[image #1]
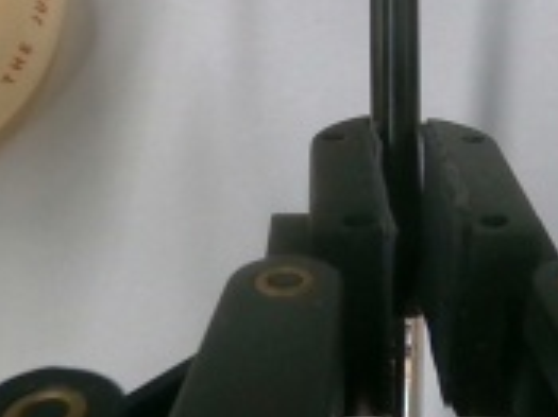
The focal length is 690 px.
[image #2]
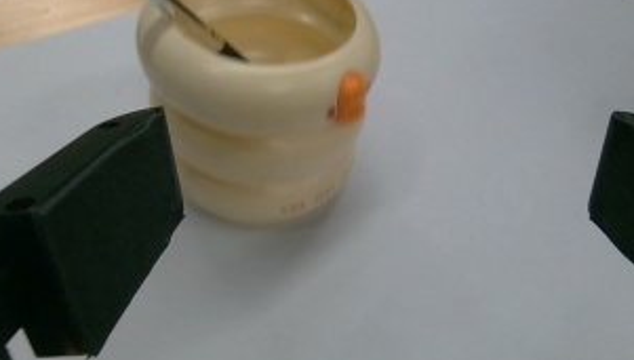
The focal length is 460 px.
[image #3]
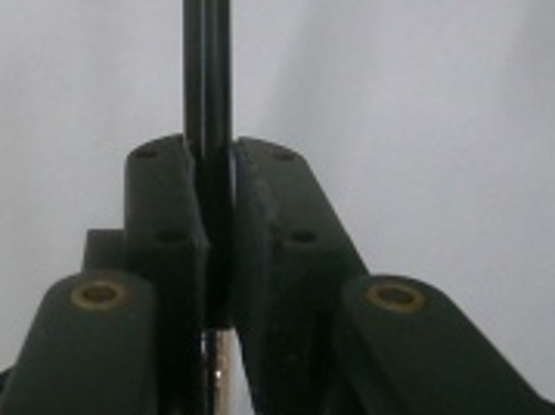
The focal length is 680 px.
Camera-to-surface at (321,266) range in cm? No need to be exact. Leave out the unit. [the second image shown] 23
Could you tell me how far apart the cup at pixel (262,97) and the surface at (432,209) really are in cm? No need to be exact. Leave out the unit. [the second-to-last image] 13
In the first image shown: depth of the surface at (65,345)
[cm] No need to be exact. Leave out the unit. 19
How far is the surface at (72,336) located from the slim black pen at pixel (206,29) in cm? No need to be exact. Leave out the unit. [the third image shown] 5
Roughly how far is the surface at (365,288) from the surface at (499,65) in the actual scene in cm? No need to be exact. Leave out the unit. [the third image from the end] 12
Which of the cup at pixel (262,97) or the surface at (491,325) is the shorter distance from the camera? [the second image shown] cup at pixel (262,97)
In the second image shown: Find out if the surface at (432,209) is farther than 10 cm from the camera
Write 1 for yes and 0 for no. 1
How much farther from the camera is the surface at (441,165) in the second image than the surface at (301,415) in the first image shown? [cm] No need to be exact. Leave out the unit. 22
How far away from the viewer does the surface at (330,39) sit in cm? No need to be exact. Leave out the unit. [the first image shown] 19
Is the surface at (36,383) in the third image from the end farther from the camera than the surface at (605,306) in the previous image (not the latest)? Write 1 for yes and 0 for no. 0
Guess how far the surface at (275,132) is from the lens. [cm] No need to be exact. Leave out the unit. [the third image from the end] 19
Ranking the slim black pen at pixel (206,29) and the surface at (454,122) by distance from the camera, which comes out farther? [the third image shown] surface at (454,122)
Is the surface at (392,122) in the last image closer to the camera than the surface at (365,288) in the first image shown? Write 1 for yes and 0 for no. 0
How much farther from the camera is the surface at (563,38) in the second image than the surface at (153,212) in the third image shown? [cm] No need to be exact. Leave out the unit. 30
